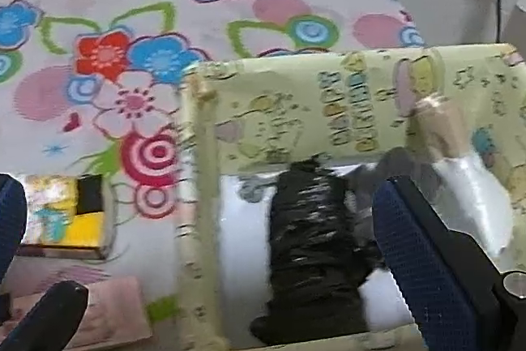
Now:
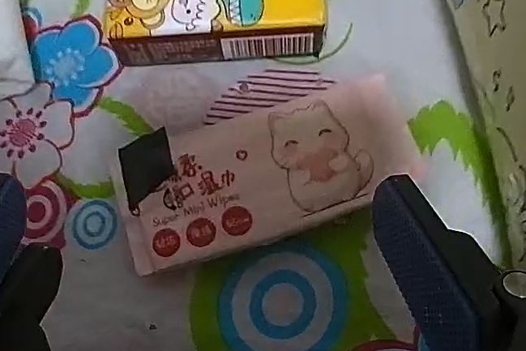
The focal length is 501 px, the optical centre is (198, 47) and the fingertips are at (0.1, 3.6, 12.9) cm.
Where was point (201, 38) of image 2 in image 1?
[31, 246]
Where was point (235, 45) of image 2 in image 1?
[52, 252]
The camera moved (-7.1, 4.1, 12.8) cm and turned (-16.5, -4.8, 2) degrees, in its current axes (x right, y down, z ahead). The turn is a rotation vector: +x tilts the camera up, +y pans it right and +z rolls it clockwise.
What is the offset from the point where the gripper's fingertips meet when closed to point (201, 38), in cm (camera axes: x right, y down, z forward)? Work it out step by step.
Same point in image 1: (31, 246)
Lens distortion: too large to triangulate
Estimated depth ≈ 16.3 cm
Right of the camera = (x − centre x) × depth ÷ focal length = (201 − 198) × 16.3 ÷ 501 = 0.1 cm
Down from the camera = (y − centre y) × depth ÷ focal length = (38 − 47) × 16.3 ÷ 501 = -0.3 cm
Offset = (right, down, depth) − fingertips = (0.1, -0.3, 16.3) − (0.1, 3.6, 12.9) = (0.0, -3.9, 3.4) cm
Would the fingertips close on that exact spot? no
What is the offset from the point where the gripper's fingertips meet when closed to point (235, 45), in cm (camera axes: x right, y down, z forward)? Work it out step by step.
Same point in image 1: (52, 252)
Lens distortion: too large to triangulate
Estimated depth ≈ 16.7 cm
Right of the camera = (x − centre x) × depth ÷ focal length = (235 − 198) × 16.7 ÷ 501 = 1.2 cm
Down from the camera = (y − centre y) × depth ÷ focal length = (45 − 47) × 16.7 ÷ 501 = -0.1 cm
Offset = (right, down, depth) − fingertips = (1.2, -0.1, 16.7) − (0.1, 3.6, 12.9) = (1.1, -3.7, 3.8) cm
Would the fingertips close on that exact spot? no
